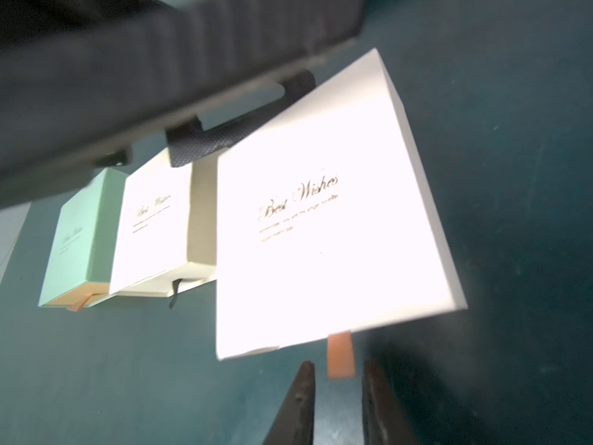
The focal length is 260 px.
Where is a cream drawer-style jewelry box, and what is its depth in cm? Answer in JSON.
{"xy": [327, 226], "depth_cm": 9.4}
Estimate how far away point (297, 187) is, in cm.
10.6
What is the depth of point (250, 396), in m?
0.141
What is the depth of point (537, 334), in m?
0.088
